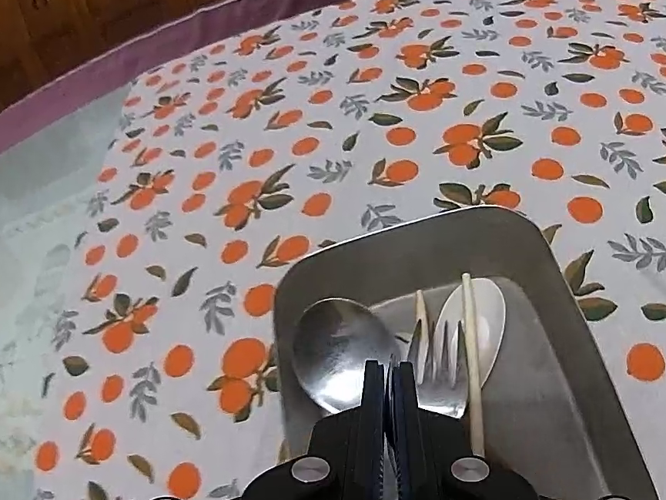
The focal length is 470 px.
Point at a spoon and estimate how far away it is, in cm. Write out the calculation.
Pixel: (340, 333)
Endpoints: (303, 387), (374, 315)
Size in pixels = √((374 - 303)² + (387 - 315)²) = 101 px
True size ≈ 4.3 cm
Depth = focal length × true size / size in pixels = 470 × 4.3 / 101 = 20.0 cm
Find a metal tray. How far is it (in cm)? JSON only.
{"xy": [553, 421], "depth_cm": 19.8}
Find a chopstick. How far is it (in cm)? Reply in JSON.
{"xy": [468, 292], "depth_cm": 21.8}
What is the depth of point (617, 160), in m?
0.29
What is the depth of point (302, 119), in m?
0.38
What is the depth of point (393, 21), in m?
0.47
